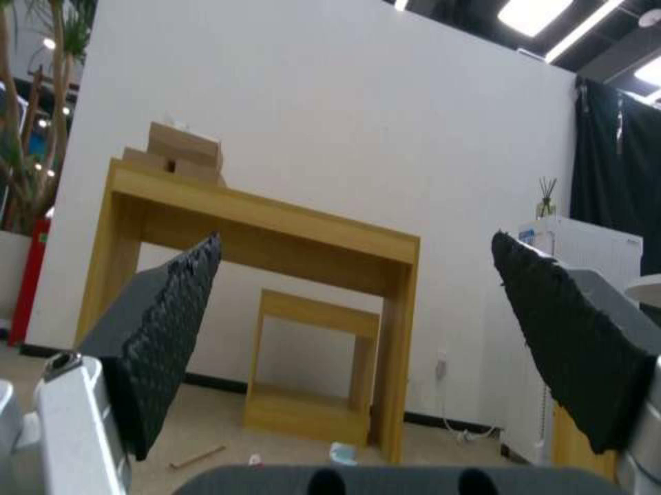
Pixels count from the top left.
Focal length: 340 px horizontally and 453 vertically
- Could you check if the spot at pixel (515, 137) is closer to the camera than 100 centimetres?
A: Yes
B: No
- B
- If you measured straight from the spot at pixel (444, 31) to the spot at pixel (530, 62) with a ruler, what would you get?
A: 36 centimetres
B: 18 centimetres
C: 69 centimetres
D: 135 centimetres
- C
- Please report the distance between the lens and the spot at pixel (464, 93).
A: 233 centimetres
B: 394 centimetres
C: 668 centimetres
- A
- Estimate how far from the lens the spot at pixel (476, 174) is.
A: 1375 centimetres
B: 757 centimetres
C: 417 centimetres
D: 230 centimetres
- D
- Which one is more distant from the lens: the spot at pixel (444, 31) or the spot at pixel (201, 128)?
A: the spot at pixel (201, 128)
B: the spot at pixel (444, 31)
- B
